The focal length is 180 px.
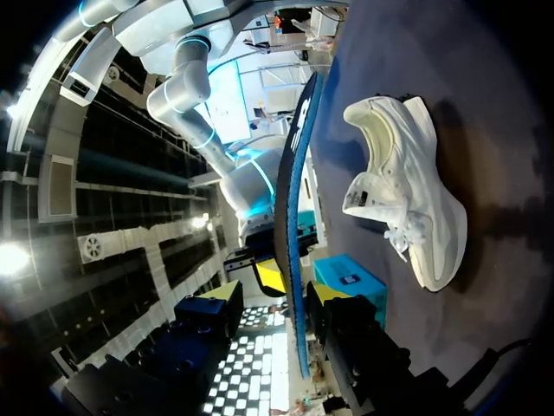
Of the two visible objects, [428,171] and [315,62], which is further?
[315,62]

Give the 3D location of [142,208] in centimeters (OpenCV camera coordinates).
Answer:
(-369.0, -10.9, 410.6)

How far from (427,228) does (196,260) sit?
7.248 m

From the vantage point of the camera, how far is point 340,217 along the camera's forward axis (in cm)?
71.0

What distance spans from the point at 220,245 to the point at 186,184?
2910 mm

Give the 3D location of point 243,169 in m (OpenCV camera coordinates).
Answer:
(-0.071, -0.095, 0.394)

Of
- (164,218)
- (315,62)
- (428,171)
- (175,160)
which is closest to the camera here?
(428,171)

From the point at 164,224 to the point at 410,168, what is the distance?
604.7cm

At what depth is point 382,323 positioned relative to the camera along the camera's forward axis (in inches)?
14.44

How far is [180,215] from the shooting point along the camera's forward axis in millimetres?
5856

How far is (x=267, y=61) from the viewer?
97.68 inches

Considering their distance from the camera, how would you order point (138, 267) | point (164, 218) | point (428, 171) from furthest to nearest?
1. point (164, 218)
2. point (138, 267)
3. point (428, 171)

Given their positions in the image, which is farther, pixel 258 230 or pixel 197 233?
pixel 197 233

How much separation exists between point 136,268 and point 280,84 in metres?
5.332

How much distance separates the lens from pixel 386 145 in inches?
8.79

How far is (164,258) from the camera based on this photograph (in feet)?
15.498

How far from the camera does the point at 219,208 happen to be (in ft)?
23.544

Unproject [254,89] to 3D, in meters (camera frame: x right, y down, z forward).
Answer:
(-0.392, -2.328, 2.905)

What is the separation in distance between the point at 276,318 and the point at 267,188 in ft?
24.374

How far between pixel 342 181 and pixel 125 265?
4873mm

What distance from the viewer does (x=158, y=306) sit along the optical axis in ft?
12.747

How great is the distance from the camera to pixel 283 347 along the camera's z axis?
5.371m

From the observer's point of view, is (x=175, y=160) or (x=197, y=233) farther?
(x=197, y=233)
